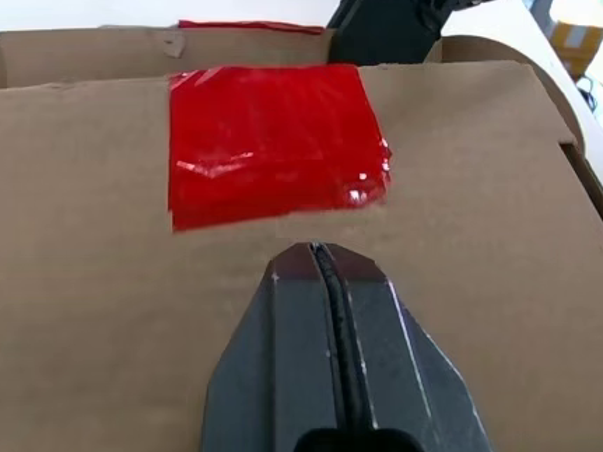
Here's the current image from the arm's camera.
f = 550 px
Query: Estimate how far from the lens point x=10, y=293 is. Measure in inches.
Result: 3.9
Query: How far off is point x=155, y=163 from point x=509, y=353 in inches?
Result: 3.1
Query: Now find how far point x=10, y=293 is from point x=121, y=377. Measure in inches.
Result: 1.1
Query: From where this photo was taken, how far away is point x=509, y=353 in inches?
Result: 4.1
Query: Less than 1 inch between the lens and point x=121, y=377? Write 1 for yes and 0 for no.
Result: 0
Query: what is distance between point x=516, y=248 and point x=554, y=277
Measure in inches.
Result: 0.4
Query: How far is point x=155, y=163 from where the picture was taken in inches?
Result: 4.6
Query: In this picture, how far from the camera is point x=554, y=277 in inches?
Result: 4.5
